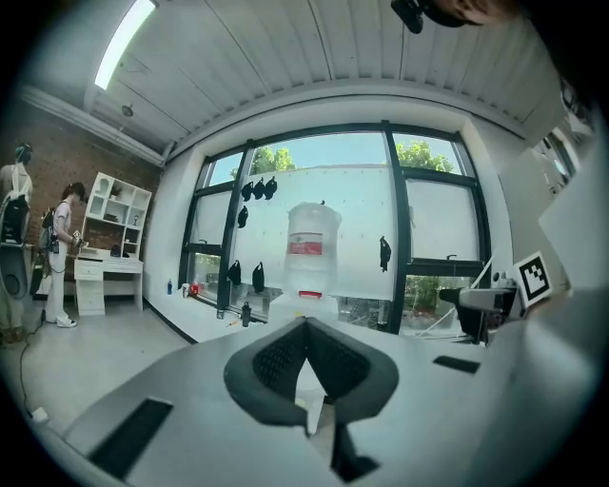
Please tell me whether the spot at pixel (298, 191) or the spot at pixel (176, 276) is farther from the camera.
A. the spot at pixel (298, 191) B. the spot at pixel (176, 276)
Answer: B. the spot at pixel (176, 276)
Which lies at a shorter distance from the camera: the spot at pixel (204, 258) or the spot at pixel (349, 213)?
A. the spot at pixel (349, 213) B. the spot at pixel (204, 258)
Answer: A. the spot at pixel (349, 213)
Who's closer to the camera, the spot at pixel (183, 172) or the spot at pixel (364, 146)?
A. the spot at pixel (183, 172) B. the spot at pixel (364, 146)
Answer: B. the spot at pixel (364, 146)
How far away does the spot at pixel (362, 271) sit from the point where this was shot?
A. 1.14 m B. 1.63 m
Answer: A. 1.14 m
